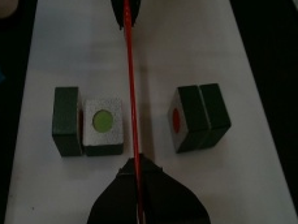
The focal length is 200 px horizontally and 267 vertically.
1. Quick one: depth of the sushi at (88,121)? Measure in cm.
16.3 centimetres
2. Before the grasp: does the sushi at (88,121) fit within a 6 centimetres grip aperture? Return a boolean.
true
